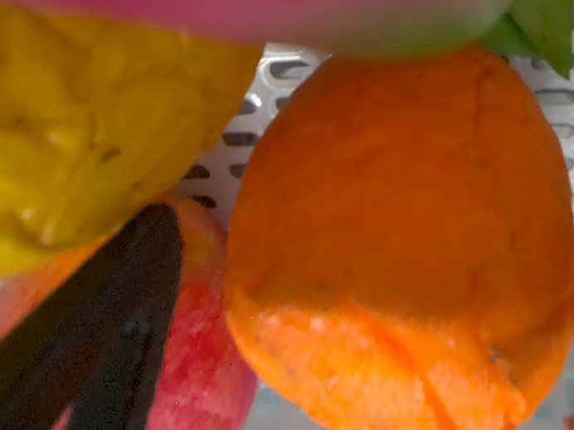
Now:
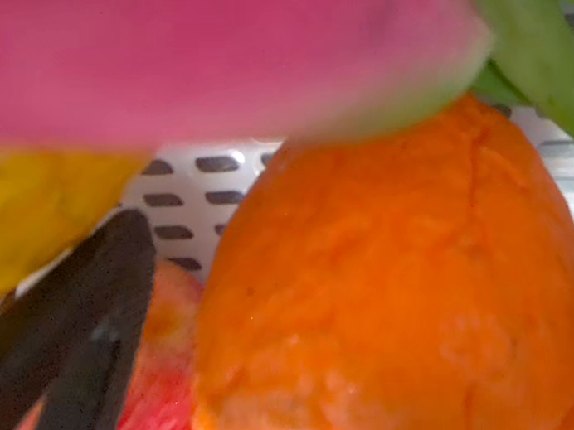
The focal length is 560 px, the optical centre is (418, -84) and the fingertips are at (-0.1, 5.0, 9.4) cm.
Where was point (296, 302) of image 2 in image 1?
[324, 203]
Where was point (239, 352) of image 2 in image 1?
[273, 245]
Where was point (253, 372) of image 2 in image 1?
[286, 261]
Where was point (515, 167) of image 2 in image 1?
[514, 101]
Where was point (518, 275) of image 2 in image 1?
[517, 185]
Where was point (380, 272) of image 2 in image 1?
[398, 177]
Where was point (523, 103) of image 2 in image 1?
[525, 52]
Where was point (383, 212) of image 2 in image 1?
[400, 128]
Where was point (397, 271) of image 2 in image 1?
[413, 176]
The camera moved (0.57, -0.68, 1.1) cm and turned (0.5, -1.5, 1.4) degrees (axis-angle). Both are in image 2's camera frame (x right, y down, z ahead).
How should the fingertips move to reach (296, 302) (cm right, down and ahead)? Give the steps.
Match in image 1: (324, 203)
Lens distortion: small
Without the rotation = (324, 203) rotated by (-0.5, 1.5, -1.4) degrees = (346, 210)
Shift in y = 210 − 302 = -92 px
Pixels from centre = 210 − (-84) = 294 px
Depth = (focal length × move down − pixels from centre × move ahead) / shift = (560 × (-0.68) − 294 × 1.1) / (-92) = (-380.8 − 323.4) / (-92) = -704.2 / (-92) = 7.7 cm
Right of the camera ≈ -1.7 cm
Down from the camera ≈ 5.0 cm
From the fingertips = (right, down, depth) − fingertips = (-1.7, 5.0, 7.7) − (-0.1, 5.0, 9.4) = (-1.6, 0.0, -1.7) cm
Is that point where the fingertips would close? yes
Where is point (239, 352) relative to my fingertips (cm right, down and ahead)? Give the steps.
Match in image 1: (273, 245)
Lens distortion: small
Without the rotation = (273, 245) rotated by (-0.5, 1.5, -1.4) degrees = (296, 253)
Shift in y = 253 − 352 = -99 px
Pixels from centre = 253 − (-84) = 337 px
Depth = (focal length × move down − pixels from centre × move ahead) / shift = (560 × (-0.68) − 337 × 1.1) / (-99) = (-380.8 − 370.7) / (-99) = -751.5 / (-99) = 7.6 cm
Right of the camera ≈ -2.4 cm
Down from the camera ≈ 5.6 cm
From the fingertips = (right, down, depth) − fingertips = (-2.4, 5.6, 7.6) − (-0.1, 5.0, 9.4) = (-2.3, 0.6, -1.8) cm
Is that point where the fingertips would close? maybe
